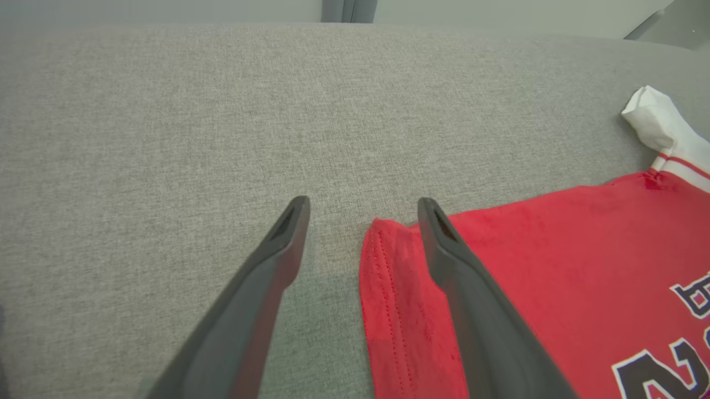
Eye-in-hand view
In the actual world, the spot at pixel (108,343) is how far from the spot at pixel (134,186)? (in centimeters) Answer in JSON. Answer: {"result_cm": 7.6}
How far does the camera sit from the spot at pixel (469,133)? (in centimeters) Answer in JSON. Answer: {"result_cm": 19.9}
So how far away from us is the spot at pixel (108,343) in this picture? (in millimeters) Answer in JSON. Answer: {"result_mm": 114}
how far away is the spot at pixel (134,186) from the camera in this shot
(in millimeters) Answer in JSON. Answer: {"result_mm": 142}
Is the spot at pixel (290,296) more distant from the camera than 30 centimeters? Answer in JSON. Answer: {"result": false}
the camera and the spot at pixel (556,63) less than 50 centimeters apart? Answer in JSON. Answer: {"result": true}
